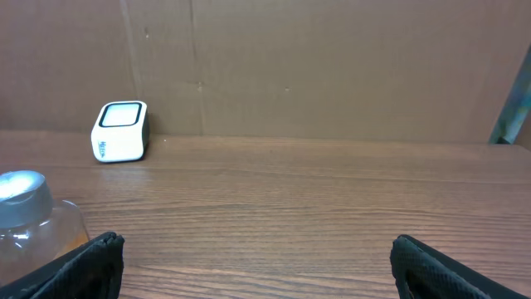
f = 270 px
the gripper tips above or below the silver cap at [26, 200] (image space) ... below
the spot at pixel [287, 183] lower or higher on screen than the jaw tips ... higher
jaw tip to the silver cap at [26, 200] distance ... 0.162 meters
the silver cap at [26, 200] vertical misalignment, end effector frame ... 0.027 meters down
